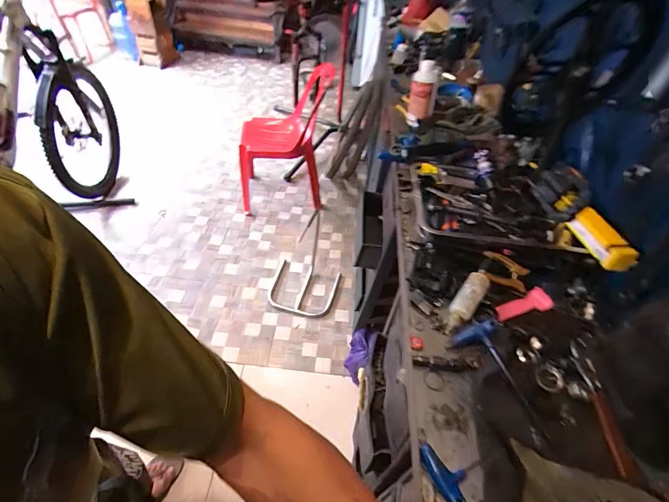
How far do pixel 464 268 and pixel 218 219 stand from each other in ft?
5.50

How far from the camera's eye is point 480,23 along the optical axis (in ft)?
4.95

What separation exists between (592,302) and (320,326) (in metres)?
1.13

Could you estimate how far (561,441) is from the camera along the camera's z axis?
0.53 m

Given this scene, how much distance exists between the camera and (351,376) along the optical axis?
1445mm

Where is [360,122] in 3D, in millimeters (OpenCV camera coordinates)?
(180, -890, 2418)

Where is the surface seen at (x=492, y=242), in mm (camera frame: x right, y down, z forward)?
(330, -18, 730)

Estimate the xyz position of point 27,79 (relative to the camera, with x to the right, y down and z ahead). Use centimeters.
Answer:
(-147.1, -82.3, 167.5)

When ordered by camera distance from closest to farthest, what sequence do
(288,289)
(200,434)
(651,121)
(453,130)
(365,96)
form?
(200,434)
(651,121)
(453,130)
(288,289)
(365,96)

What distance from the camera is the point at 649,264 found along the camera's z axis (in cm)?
62.4

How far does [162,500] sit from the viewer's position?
3.757 feet

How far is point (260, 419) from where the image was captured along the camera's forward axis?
0.960 ft

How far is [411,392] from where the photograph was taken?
0.61 metres

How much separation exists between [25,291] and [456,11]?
1.79m

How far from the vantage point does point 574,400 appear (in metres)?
0.58

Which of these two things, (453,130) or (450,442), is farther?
(453,130)

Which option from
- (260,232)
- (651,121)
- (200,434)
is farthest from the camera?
(260,232)

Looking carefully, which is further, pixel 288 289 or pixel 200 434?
pixel 288 289

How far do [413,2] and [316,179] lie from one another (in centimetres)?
111.9

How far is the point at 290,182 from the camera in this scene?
7.691 feet

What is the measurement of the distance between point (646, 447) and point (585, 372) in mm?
124

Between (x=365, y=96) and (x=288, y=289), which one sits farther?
(x=365, y=96)

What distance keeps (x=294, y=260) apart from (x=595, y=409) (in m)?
1.54
